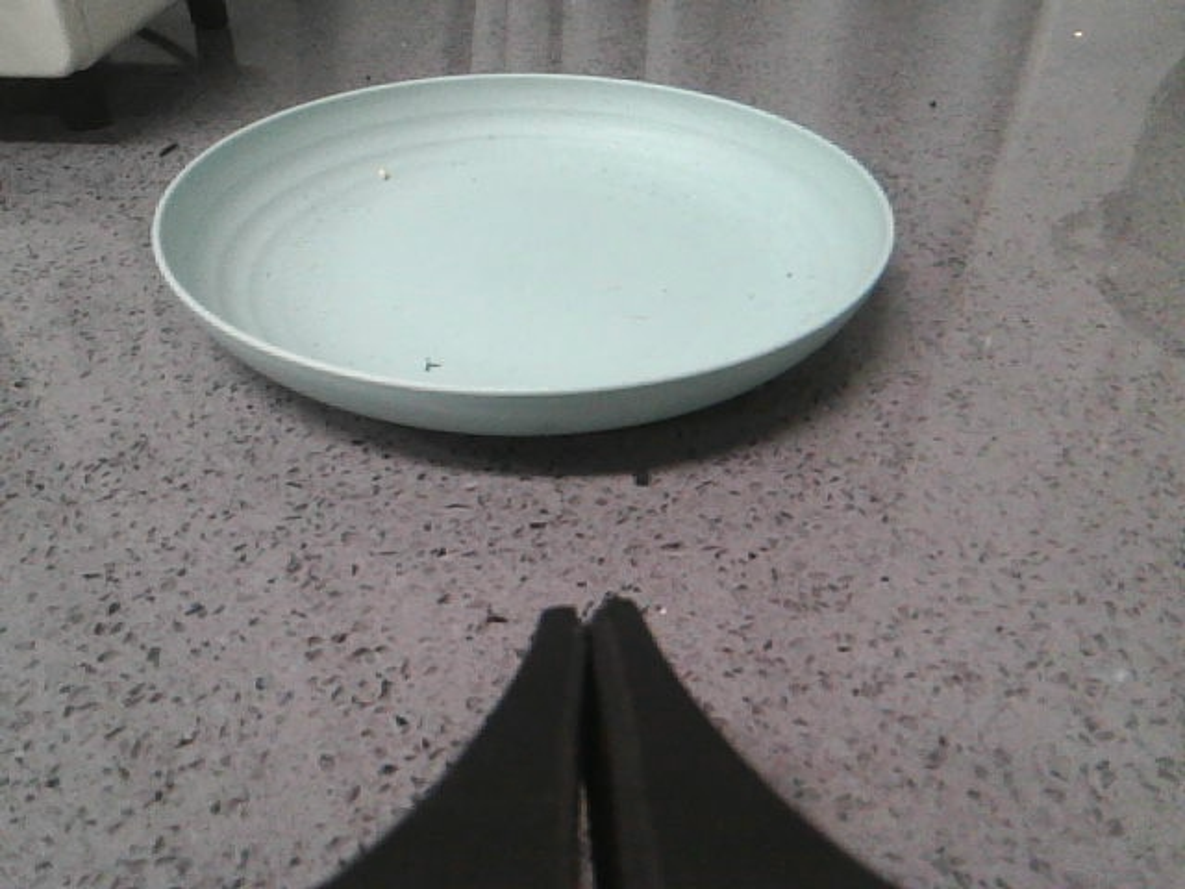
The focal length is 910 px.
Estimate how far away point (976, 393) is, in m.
0.233
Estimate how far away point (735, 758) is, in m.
0.078
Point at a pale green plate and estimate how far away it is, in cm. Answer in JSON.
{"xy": [495, 254], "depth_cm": 27.9}
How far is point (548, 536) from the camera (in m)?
0.189
